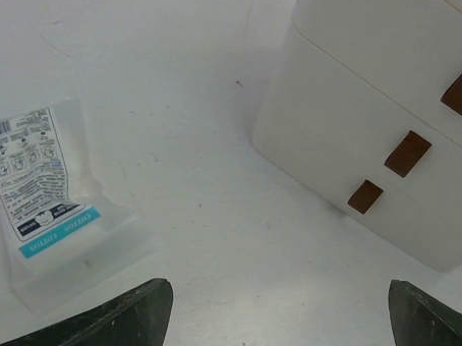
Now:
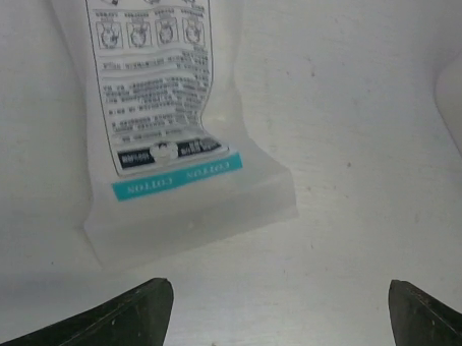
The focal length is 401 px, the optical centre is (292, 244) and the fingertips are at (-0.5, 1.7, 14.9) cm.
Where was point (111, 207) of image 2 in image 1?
[24, 265]
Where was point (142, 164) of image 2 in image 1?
[34, 229]
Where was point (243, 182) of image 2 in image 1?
[107, 226]
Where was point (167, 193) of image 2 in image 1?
[56, 245]
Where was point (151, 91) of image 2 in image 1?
[28, 187]
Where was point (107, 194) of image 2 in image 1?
[18, 257]
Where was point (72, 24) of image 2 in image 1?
out of view
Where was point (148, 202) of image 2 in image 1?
[46, 254]
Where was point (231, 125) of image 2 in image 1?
[94, 198]
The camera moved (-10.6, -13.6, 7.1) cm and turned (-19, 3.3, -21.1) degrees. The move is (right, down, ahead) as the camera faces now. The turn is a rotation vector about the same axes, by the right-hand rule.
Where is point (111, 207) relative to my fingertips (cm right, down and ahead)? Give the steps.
In image 1: (24, 265)
Lens distortion: small
Without the rotation = (24, 265) rotated by (19, -3.3, 21.1) degrees = (3, 12)
Disparity in y = 12 - 207 = -195 px
Pixels from centre = 12 - 244 = -232 px
Depth = (focal length * move down - pixels from centre * move ahead) / disparity = (401 * (-13.6) - (-232) * 7.1) / (-195) = (-5453.6 - (-1647.2)) / (-195) = -3806.4 / (-195) = 19.5 cm
Right of the camera = (x - centre x) * depth / focal length = (111 - 292) * 19.5 / 401 = -8.8 cm
Down from the camera = (y - centre y) * depth / focal length = (207 - 244) * 19.5 / 401 = -1.8 cm
Offset = (right, down, depth) - fingertips = (-8.8, -1.8, 19.5) - (-0.5, 1.7, 14.9) = (-8.3, -3.5, 4.6) cm
Is that point where the fingertips would close? no
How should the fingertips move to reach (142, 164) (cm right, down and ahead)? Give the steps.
In image 1: (34, 229)
Lens distortion: small
Without the rotation = (34, 229) rotated by (19, -3.3, 21.1) degrees = (21, -28)
Disparity in y = -28 - 164 = -192 px
Pixels from centre = -28 - 244 = -272 px
Depth = (focal length * move down - pixels from centre * move ahead) / disparity = (401 * (-13.6) - (-272) * 7.1) / (-192) = (-5453.6 - (-1931.2)) / (-192) = -3522.4 / (-192) = 18.3 cm
Right of the camera = (x - centre x) * depth / focal length = (142 - 292) * 18.3 / 401 = -6.8 cm
Down from the camera = (y - centre y) * depth / focal length = (164 - 244) * 18.3 / 401 = -3.7 cm
Offset = (right, down, depth) - fingertips = (-6.8, -3.7, 18.3) - (-0.5, 1.7, 14.9) = (-6.3, -5.4, 3.4) cm
Is that point where the fingertips would close? no
